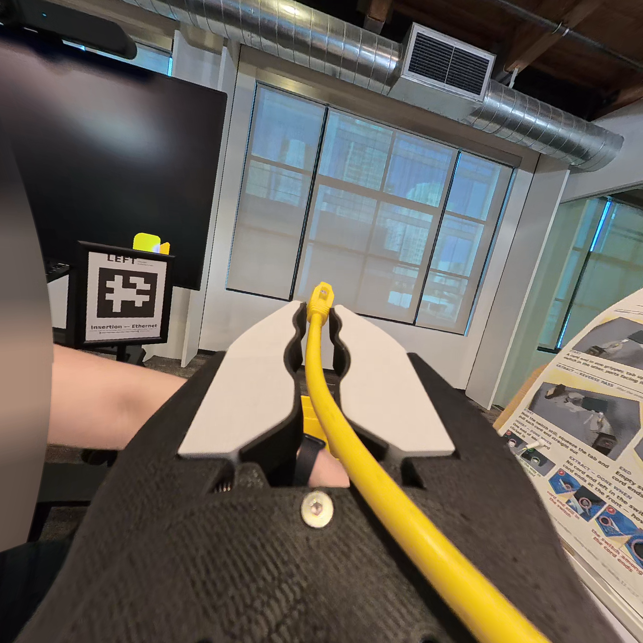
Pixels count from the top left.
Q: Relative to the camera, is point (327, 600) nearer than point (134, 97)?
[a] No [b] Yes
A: [b]
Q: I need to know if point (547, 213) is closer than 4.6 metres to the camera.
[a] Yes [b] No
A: [a]
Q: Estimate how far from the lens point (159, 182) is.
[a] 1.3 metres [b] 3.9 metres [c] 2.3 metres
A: [a]
